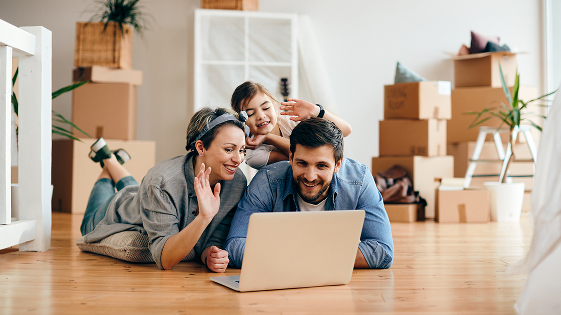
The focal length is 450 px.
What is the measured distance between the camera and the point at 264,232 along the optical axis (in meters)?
1.28

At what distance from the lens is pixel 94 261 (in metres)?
1.86

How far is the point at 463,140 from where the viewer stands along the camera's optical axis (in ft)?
13.3

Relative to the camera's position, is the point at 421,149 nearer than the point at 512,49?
Yes

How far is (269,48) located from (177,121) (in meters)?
1.18

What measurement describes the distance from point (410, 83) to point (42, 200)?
8.83ft

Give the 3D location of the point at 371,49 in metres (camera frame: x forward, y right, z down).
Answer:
(4.61, 0.93, -1.10)

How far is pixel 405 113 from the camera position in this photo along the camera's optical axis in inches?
142

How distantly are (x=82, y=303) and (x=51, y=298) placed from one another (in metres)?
0.12

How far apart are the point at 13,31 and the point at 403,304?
1871 millimetres

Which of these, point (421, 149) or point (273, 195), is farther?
point (421, 149)

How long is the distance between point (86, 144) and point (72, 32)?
56.0 inches

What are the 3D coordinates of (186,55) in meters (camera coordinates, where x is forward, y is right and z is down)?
(4.51, -0.94, -1.02)

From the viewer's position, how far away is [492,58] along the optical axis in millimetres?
3840

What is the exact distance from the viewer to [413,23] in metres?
4.61

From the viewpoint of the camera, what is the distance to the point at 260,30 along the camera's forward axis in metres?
4.14

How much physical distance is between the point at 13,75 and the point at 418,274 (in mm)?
2156

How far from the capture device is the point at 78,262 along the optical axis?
6.02 ft

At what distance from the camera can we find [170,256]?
160 cm

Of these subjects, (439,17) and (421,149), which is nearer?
(421,149)

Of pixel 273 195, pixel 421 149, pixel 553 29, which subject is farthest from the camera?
pixel 553 29

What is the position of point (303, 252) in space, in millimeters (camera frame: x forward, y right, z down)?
(1362, 68, 285)

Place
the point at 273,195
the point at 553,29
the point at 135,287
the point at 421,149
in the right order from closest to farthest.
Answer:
the point at 135,287 < the point at 273,195 < the point at 421,149 < the point at 553,29
